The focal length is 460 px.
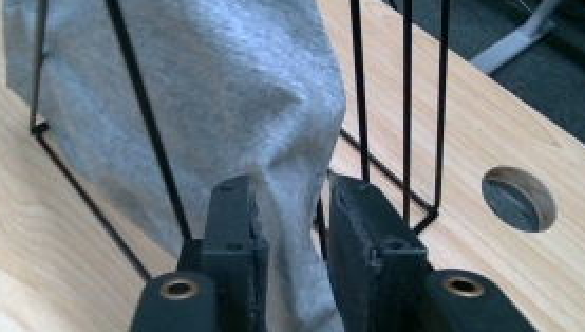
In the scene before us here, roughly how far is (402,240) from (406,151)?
0.206 m

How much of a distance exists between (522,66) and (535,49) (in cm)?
11.2

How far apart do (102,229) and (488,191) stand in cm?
24.5

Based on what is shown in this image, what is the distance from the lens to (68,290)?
0.704 ft

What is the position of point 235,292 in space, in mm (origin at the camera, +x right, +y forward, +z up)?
(-9, 73, -21)

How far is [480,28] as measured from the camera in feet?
5.021

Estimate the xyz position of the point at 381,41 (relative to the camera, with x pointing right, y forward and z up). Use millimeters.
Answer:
(69, 375, 99)

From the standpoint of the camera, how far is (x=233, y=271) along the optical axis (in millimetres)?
72

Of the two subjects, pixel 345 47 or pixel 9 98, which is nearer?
pixel 9 98

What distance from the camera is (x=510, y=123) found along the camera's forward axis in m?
0.347

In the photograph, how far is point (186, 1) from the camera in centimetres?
13.9

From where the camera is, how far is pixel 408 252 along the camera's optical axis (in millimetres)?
75

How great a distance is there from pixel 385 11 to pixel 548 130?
0.513 feet

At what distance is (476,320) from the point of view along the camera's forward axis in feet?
0.206

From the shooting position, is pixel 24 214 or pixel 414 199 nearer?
pixel 24 214

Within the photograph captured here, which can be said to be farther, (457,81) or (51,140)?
(457,81)

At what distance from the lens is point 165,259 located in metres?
0.235

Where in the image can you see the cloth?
(229, 56)
